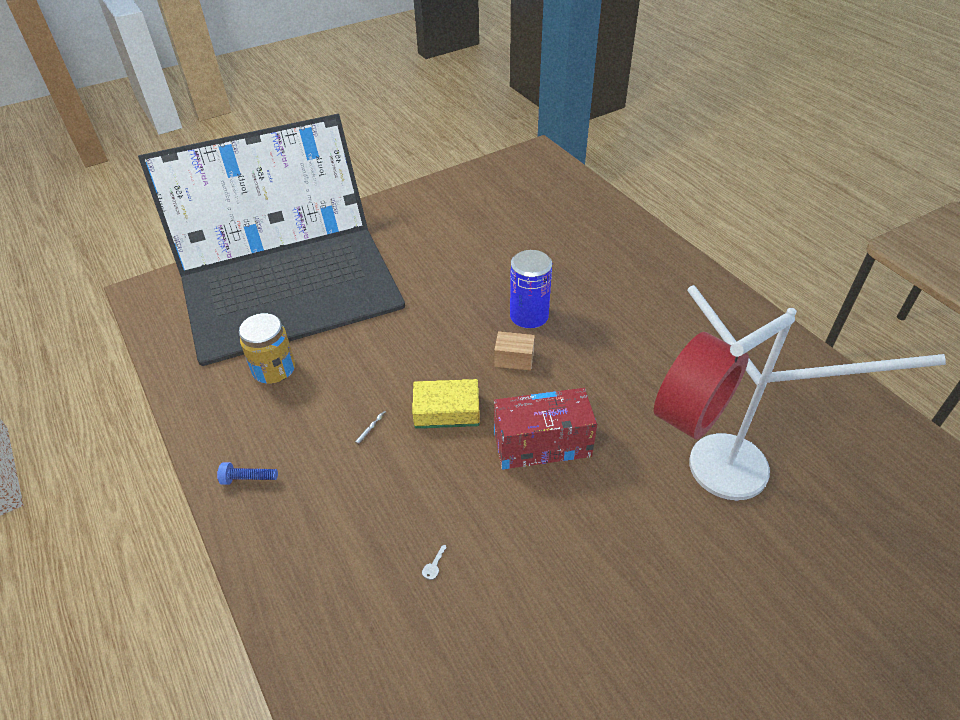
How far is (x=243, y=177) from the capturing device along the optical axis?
1290 millimetres

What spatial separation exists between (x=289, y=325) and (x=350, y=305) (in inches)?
4.27

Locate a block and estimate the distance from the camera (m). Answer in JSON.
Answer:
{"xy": [514, 350], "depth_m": 1.125}

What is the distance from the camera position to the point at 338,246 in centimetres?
135.5

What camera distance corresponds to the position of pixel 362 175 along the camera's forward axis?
3.118m

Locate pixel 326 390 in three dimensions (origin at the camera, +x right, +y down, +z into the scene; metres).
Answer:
(-0.241, 0.048, 1.125)

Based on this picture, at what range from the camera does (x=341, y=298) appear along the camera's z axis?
4.118ft

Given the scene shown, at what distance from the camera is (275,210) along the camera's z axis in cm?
132.5

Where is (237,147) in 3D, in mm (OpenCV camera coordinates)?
(-430, -377, 1272)

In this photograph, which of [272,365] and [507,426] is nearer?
[507,426]

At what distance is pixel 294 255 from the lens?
133.8 cm

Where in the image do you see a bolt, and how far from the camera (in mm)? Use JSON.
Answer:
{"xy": [244, 473], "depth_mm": 996}

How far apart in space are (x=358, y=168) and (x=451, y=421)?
2.348m

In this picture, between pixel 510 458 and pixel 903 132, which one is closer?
pixel 510 458

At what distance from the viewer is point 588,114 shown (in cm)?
268.8

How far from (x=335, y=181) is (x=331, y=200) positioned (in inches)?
1.42

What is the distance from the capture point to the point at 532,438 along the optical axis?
97.4 centimetres

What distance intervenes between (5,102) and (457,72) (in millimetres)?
2285
